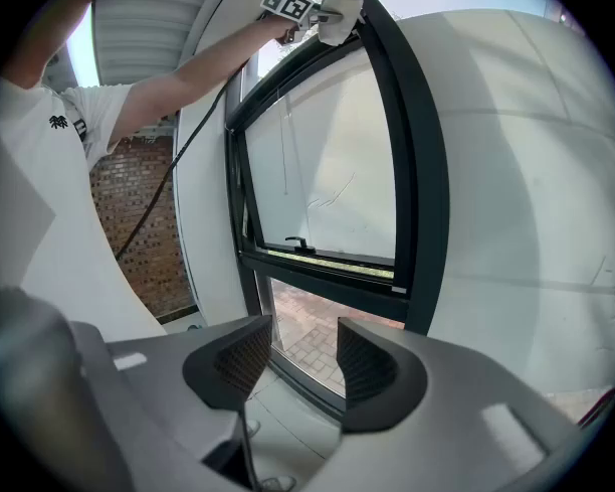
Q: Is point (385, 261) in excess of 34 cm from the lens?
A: Yes
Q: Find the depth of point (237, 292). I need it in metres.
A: 0.869 m
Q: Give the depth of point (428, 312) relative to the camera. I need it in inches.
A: 9.7 in
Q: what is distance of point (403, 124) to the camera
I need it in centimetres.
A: 21.1 cm
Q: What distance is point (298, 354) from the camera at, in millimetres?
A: 1145 mm
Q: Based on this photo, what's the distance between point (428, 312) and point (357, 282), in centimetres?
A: 18.0 cm
